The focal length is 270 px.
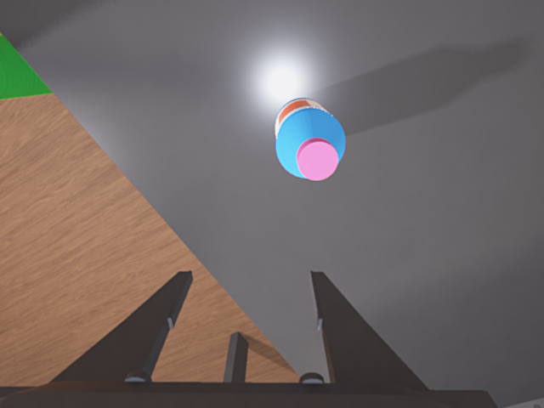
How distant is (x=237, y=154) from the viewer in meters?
0.356

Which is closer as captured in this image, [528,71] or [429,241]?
[528,71]

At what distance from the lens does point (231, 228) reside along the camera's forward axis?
0.408 metres

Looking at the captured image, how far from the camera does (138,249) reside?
1.589 meters

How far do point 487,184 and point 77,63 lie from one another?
53.7 centimetres

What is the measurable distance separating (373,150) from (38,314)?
2.409 metres

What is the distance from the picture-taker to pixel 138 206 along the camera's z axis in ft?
4.798

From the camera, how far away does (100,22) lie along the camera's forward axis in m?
0.292

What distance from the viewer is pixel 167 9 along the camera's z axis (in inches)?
11.28

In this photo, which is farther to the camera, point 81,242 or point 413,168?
point 81,242

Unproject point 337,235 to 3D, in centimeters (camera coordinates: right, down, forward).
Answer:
(9.8, 4.7, 41.1)

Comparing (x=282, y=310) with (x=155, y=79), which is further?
(x=282, y=310)

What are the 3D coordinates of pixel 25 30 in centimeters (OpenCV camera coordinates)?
(-26.9, -18.9, 29.6)

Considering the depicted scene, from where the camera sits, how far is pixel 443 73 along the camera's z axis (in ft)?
1.021

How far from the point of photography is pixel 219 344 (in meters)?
1.964

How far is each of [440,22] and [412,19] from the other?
0.030 metres

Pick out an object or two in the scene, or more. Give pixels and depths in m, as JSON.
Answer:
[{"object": "bottle", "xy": [310, 131], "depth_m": 0.219}]

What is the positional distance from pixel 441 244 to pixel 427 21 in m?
0.301
